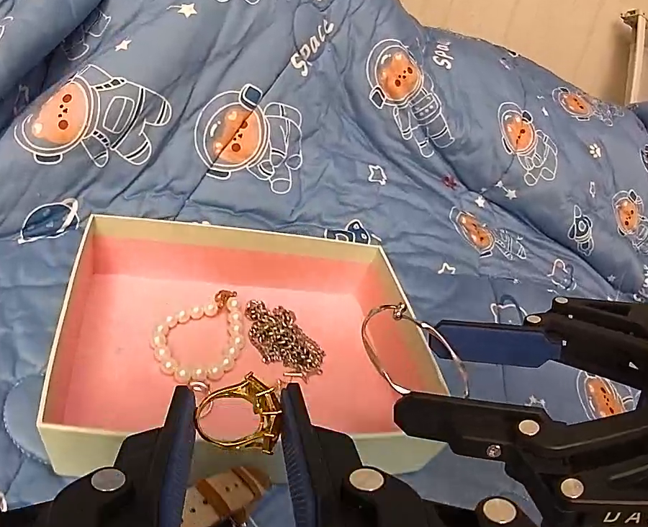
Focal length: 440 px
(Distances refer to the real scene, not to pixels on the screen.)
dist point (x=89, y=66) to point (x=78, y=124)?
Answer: 4.9 centimetres
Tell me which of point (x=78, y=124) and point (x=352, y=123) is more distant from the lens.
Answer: point (x=352, y=123)
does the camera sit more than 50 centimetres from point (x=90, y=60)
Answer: no
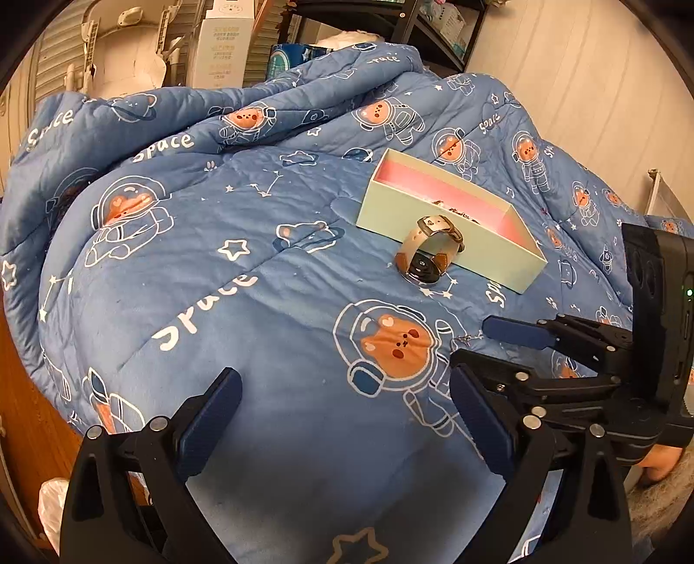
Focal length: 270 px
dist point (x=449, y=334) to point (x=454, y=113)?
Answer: 39.7 centimetres
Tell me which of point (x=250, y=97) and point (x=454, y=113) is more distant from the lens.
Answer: point (x=454, y=113)
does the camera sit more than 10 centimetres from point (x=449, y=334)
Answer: yes
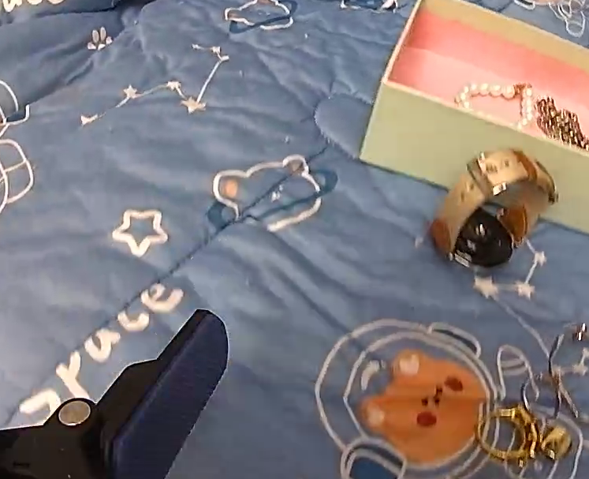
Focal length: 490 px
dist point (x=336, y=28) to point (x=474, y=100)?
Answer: 11.7 centimetres
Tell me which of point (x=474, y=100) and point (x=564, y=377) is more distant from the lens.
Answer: point (x=474, y=100)
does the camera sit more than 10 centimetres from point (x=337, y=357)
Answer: yes
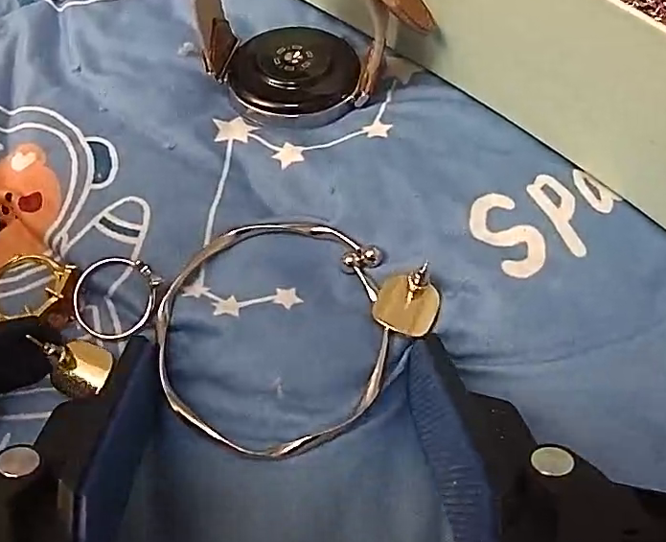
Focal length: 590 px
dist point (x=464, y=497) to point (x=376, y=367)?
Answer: 3.7 centimetres
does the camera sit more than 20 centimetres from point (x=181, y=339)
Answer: no
